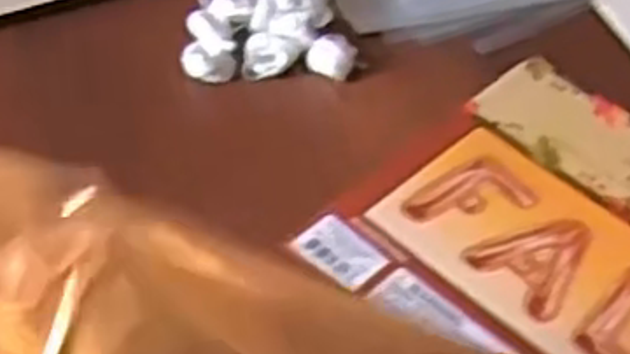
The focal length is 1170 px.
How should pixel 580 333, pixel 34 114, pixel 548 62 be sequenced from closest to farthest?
pixel 580 333
pixel 34 114
pixel 548 62

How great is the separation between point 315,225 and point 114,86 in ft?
0.367

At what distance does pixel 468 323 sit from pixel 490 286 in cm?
1.9

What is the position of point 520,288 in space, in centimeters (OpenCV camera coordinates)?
(7.7, 4.2, 44.5)

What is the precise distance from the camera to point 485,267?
45.0cm

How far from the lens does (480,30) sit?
1.795ft

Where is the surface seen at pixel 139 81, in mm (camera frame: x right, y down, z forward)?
(-76, -41, 502)

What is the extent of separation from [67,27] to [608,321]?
0.273 metres

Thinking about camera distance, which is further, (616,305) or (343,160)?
(343,160)

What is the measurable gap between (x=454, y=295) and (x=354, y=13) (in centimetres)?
17.2

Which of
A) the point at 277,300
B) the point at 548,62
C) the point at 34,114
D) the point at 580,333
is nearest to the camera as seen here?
the point at 277,300

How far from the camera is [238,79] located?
51.5 centimetres

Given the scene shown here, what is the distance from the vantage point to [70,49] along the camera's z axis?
521 millimetres

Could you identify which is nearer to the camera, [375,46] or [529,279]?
[529,279]

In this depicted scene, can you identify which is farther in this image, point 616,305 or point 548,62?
point 548,62

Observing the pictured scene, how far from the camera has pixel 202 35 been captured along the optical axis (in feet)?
1.718

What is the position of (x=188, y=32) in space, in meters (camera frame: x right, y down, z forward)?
(-0.058, -0.066, 0.528)

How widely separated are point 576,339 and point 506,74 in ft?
0.463

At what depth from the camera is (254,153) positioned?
1.585 feet

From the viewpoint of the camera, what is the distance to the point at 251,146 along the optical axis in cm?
48.4

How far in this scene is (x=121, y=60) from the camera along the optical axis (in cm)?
51.2

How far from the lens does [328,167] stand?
48.1cm

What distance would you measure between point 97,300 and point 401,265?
19.8cm
